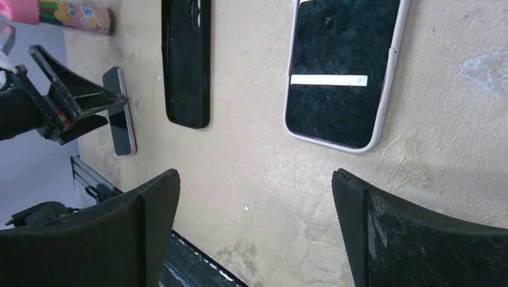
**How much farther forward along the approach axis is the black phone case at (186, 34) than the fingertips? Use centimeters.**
19.9 cm

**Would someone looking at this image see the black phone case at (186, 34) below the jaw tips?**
no

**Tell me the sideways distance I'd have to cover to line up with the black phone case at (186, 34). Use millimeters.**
80 mm to the left

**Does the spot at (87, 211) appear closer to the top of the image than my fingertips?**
no

